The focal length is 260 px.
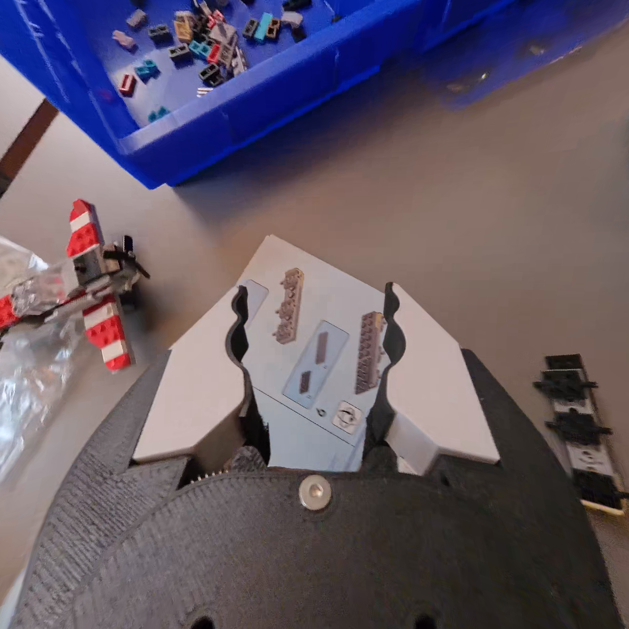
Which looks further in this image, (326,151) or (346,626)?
(326,151)

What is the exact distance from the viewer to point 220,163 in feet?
0.656

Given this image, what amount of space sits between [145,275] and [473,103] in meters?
0.264

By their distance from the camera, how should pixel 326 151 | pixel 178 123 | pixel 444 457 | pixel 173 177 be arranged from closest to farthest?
pixel 444 457 → pixel 178 123 → pixel 173 177 → pixel 326 151

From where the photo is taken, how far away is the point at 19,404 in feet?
0.563

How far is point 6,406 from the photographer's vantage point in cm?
17.1

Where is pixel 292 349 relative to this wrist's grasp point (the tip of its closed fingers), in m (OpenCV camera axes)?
(-0.015, 0.039, 0.023)

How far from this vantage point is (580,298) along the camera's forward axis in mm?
176

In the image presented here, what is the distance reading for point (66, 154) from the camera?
204mm

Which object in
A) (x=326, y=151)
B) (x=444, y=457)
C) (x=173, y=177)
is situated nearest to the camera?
(x=444, y=457)

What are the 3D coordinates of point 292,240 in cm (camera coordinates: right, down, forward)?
(-1.6, -5.2, 18.8)

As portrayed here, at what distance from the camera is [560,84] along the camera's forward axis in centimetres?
20.1

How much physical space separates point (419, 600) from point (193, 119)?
20.3 cm

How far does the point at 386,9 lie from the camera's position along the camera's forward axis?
154 millimetres

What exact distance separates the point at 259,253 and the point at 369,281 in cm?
8.0

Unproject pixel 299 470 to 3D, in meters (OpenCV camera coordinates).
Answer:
(-0.009, 0.096, 0.162)

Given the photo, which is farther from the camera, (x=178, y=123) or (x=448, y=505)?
(x=178, y=123)

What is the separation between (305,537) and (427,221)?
0.639ft

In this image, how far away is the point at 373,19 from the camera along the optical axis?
0.153 meters

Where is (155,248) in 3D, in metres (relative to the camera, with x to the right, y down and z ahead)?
(-0.115, -0.047, 0.190)

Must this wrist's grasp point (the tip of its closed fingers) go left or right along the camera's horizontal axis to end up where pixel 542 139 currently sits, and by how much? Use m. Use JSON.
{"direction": "right", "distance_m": 0.168}

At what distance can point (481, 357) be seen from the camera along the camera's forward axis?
17.2 centimetres

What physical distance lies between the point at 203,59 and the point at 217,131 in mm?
113

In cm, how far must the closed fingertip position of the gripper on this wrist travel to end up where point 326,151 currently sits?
11.7

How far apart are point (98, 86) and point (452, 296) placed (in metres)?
0.268

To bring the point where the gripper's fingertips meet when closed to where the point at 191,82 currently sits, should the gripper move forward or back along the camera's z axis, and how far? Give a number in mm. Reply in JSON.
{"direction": "forward", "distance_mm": 57}

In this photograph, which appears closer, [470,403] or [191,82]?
[470,403]
